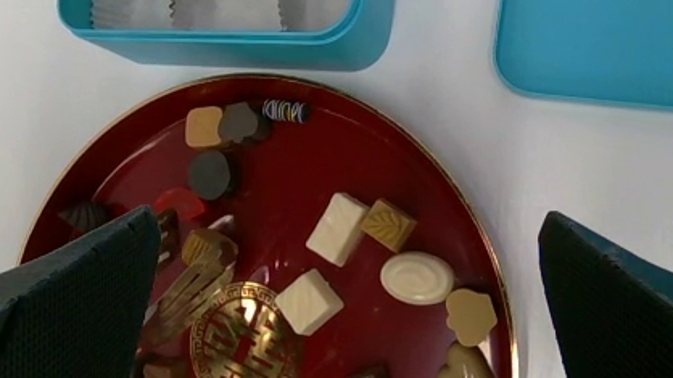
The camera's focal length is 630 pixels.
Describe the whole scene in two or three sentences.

A round, dark red tray with a gold rim holds an assortment of small pieces that look like chocolates in white, tan and dark brown. A blue container with a pale lining and another flat blue item sit on the white surface behind it. Two black gripper fingers come in from the left and right edges.

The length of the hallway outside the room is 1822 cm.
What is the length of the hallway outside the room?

The hallway is 1822 cm long.

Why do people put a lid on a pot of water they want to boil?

A lid keeps the heat in, so the water boils sooner.

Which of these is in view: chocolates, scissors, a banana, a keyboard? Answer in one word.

Chocolates

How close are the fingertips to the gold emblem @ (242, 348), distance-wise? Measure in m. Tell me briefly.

That's about 0.23 m.

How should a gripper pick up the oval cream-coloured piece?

Gently, with a light grip on its sides.

